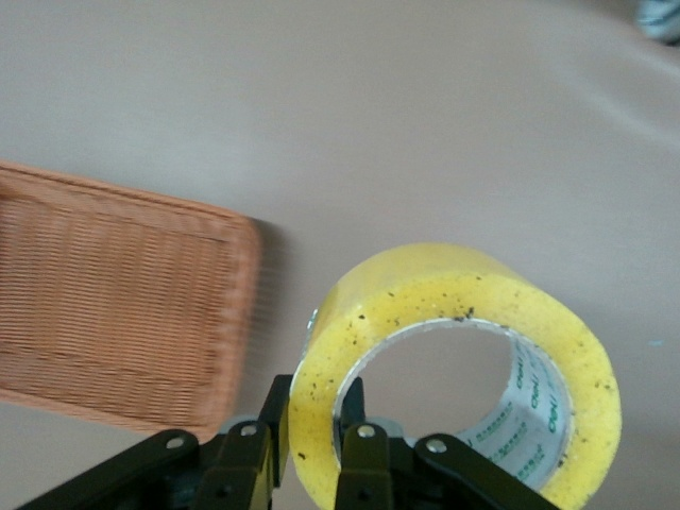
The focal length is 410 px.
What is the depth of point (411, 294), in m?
0.12
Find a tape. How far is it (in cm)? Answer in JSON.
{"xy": [550, 432], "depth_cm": 14.3}
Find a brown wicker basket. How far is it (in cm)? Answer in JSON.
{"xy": [129, 284], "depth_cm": 46.8}
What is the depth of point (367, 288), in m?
0.13
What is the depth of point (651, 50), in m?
0.43
